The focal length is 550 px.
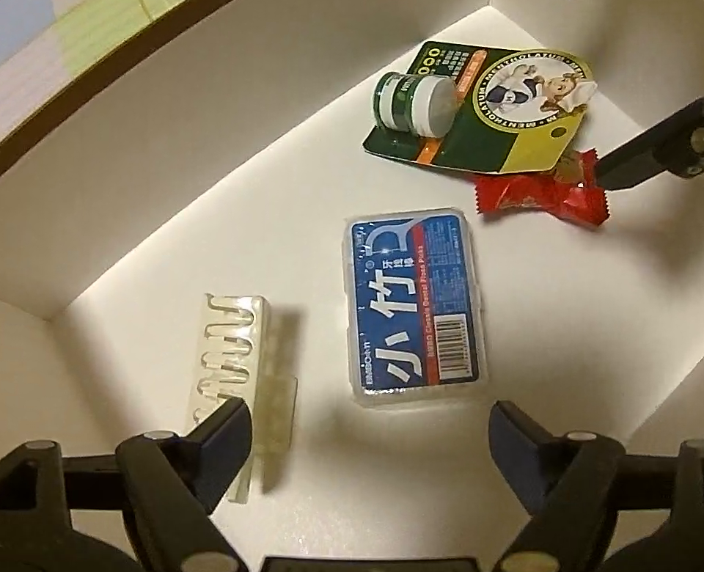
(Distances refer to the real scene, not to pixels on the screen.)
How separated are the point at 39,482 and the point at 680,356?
0.864ft

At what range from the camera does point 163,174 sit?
0.841 feet

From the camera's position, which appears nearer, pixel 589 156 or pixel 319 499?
pixel 319 499

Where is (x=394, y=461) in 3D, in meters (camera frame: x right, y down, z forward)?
(0.018, 0.079, 0.236)

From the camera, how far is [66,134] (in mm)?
197

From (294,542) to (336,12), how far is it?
25.0cm

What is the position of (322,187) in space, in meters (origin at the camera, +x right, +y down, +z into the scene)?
(-0.016, -0.052, 0.283)

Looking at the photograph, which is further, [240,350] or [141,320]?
[141,320]

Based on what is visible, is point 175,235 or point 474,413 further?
point 175,235

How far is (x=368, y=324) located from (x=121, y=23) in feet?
0.990

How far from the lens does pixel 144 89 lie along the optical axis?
207 millimetres

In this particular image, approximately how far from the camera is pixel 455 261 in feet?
0.757

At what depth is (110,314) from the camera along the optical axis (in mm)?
275

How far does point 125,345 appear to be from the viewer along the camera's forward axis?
0.268 meters

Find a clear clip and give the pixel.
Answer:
(243,375)

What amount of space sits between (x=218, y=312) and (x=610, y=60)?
242 millimetres

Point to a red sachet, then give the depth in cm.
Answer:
(535, 199), 24.6 cm

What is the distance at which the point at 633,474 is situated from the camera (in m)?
0.081

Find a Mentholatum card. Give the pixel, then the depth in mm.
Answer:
(484,111), 265 mm

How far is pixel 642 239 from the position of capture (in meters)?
0.253

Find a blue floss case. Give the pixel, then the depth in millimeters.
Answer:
(419, 306), 226 millimeters
